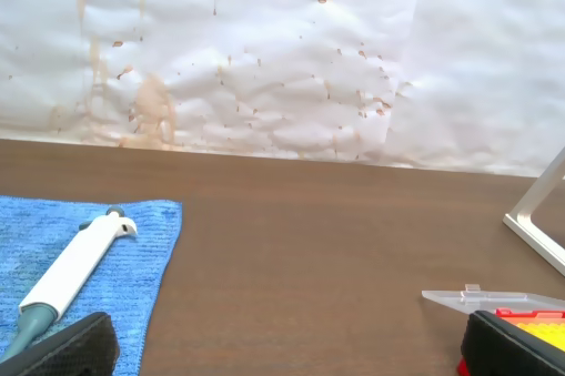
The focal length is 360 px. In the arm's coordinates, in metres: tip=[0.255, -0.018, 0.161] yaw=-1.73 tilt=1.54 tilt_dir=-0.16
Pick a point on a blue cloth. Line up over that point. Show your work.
Blue cloth: pixel (3, 236)
Going straight down, the gripper lands: below the image
Gap right in the image: about -0.277 m
Gap up in the image: about 0.213 m
Image right, in the arm's axes = (cos(yaw), sin(yaw)) = (cos(-1.73), sin(-1.73)) = (-0.159, -0.987)
Image up, in the arm's axes = (-sin(yaw), cos(yaw)) = (0.987, -0.159)
Move = gap right * image right + gap up * image up = -0.277 * (-0.159, -0.987) + 0.213 * (0.987, -0.159) = (0.254, 0.240) m
Goal = tip + move = (0.255, -0.018) + (0.254, 0.240) = (0.509, 0.222) m
Length of the move = sqrt(0.254^2 + 0.240^2) = 0.349 m
Lined up already (within 0.02 m)? 0.349 >= 0.02, so no
